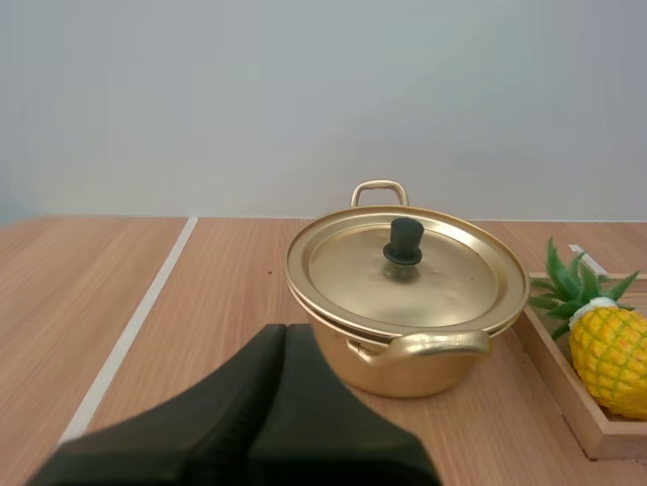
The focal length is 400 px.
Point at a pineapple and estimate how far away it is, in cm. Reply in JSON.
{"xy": [608, 339], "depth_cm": 23.7}
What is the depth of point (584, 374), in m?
0.245
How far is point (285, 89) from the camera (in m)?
0.408
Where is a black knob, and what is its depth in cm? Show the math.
Location: (402, 252)
Opposite edges: (401, 265), (406, 217)
Size in the image = sqrt((406 - 401)**2 + (265 - 217)**2) = 48 px
True size ~ 3.3 cm
Distance from the camera = focal length * true size / size in the image = 400 * 3.3 / 48 = 27.5 cm
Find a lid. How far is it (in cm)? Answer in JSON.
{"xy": [387, 270], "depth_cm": 26.7}
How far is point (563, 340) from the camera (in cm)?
30.6
